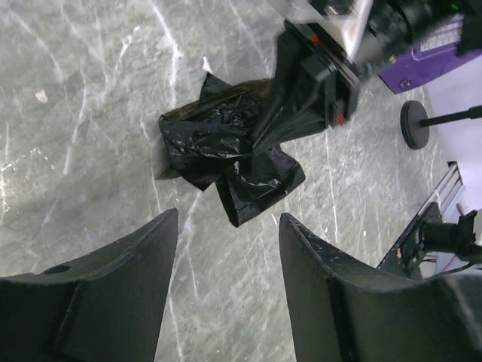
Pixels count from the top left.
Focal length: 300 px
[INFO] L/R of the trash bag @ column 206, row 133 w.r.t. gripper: Left
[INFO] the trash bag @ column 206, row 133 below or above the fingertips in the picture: Above
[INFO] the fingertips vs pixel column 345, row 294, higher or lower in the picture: Higher
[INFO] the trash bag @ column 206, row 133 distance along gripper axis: 137 millimeters
